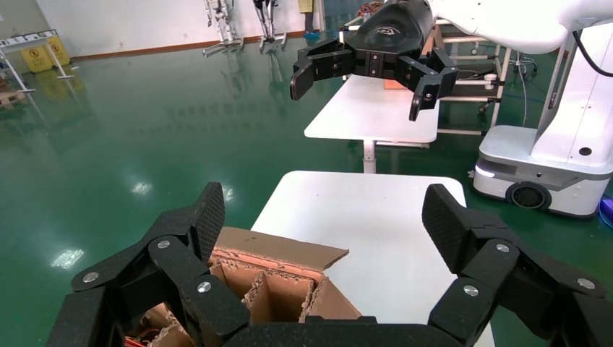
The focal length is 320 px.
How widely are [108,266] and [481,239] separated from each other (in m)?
0.127

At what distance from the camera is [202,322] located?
0.256 ft

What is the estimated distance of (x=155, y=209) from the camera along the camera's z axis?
2055 millimetres

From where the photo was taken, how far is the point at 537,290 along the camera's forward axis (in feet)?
0.319

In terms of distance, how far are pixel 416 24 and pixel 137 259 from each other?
33.2cm

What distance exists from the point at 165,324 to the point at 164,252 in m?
0.395

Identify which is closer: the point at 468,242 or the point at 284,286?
the point at 468,242

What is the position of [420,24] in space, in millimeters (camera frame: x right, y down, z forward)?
(120, -162, 332)

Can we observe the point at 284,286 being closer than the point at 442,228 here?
No

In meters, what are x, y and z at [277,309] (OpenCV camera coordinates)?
(-0.042, 0.191, 0.455)

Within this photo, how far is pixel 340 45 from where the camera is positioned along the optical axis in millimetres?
312

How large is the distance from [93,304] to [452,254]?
0.127 meters

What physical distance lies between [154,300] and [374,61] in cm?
27.6

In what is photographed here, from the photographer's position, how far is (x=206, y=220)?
13.4 cm

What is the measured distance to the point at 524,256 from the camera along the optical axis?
0.344 feet

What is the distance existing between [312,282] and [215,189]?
0.290 metres

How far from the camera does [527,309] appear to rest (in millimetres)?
101

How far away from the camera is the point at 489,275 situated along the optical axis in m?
0.091

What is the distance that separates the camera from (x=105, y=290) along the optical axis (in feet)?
0.293

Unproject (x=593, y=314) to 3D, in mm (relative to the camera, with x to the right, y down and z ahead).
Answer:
(74, 35, 80)

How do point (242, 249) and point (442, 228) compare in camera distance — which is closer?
point (442, 228)
